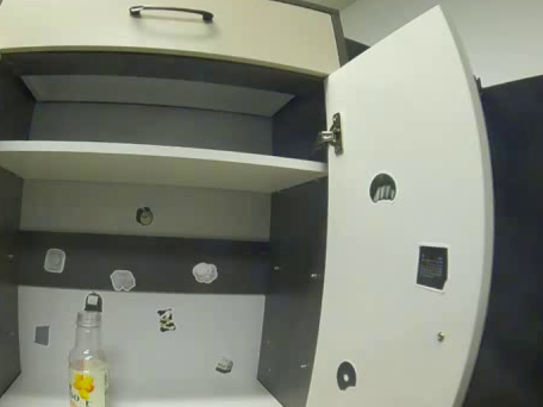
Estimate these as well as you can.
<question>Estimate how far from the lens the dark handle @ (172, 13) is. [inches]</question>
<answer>The camera is 18.1 in from the dark handle @ (172, 13).</answer>
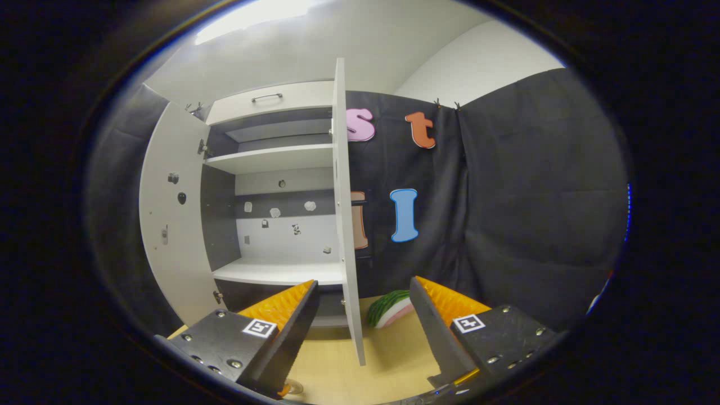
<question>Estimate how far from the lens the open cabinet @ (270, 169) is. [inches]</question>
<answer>The camera is 26.0 in from the open cabinet @ (270, 169).</answer>
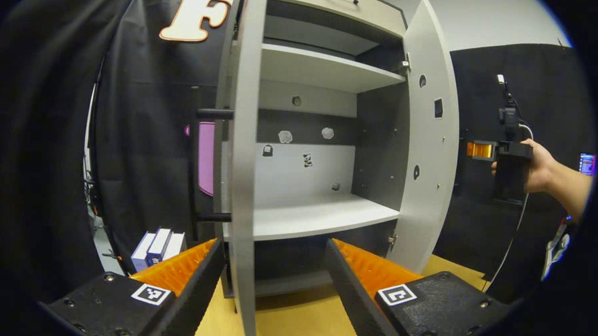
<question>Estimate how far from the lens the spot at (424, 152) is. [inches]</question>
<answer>The camera is 19.2 in from the spot at (424, 152).</answer>
